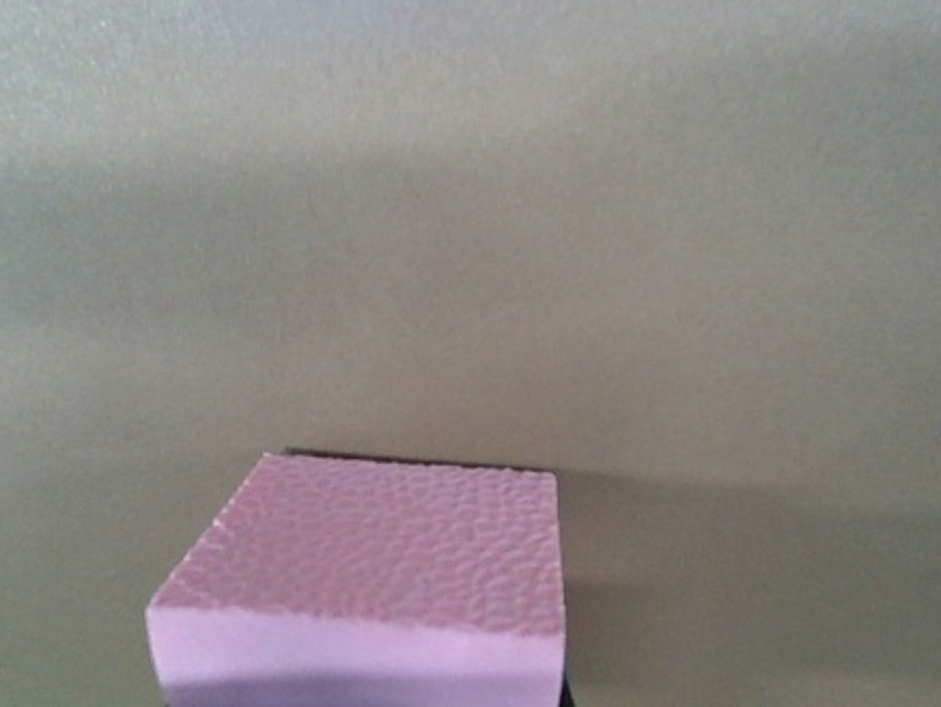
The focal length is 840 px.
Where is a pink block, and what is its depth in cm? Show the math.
Location: (356, 634)
Endpoints: (162, 684), (560, 684)
Apparent size = 560 - 162 = 398 px
Real size ~ 5.8 cm
Distance from the camera = focal length * real size / apparent size = 840 * 5.8 / 398 = 12.2 cm
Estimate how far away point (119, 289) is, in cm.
16.6
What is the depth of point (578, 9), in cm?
13.3
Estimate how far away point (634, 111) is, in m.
0.14
